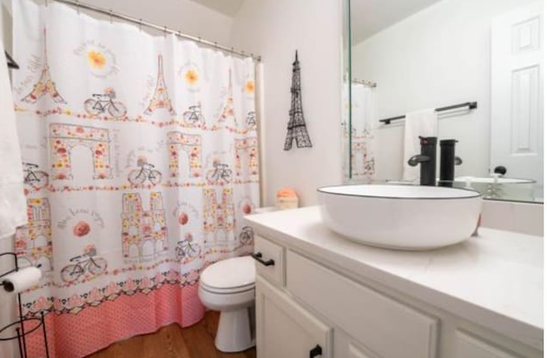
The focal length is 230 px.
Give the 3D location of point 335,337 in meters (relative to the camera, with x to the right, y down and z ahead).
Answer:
(0.16, 0.40, 0.59)

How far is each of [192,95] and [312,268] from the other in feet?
4.45

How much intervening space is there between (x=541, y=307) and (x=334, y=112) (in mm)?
1082

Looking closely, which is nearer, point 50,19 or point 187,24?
point 50,19

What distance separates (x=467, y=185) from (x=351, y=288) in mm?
595

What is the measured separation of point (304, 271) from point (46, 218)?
132 cm

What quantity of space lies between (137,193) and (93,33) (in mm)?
893

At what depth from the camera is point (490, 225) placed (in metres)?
0.73

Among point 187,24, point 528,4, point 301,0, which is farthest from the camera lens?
point 187,24

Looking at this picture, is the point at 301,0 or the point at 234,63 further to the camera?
the point at 234,63

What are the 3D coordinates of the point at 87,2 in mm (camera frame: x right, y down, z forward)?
(-1351, -1283, 1680)

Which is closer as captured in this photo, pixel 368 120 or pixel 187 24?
pixel 368 120

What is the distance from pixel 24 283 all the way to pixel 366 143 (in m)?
1.54

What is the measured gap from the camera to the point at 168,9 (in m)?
1.99

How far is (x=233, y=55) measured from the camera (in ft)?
5.95

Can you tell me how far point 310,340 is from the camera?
2.15 ft

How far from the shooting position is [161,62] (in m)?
1.45

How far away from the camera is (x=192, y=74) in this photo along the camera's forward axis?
4.99 ft

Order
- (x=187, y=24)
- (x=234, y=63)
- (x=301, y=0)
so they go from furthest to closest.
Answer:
1. (x=187, y=24)
2. (x=234, y=63)
3. (x=301, y=0)

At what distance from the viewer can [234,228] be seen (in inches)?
67.2

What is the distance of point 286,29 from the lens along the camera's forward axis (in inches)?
60.7

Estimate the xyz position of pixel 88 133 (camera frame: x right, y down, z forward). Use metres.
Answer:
(-0.99, -0.24, 1.24)

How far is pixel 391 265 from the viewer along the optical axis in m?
0.48
